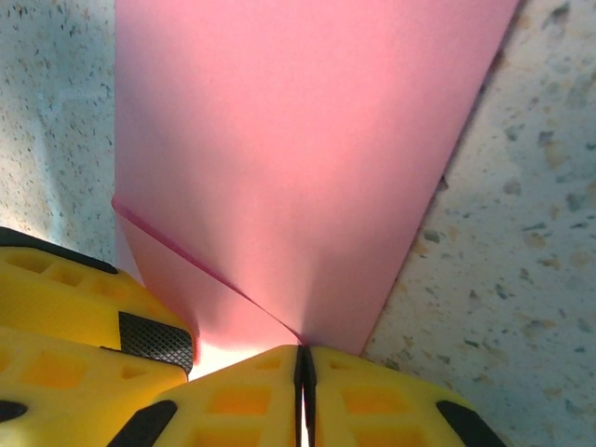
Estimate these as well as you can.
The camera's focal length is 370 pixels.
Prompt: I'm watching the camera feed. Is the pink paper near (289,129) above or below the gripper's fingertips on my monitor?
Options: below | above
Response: above

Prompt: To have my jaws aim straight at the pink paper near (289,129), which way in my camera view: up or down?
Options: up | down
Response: up

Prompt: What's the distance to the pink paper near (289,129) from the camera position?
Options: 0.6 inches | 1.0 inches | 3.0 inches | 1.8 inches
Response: 3.0 inches

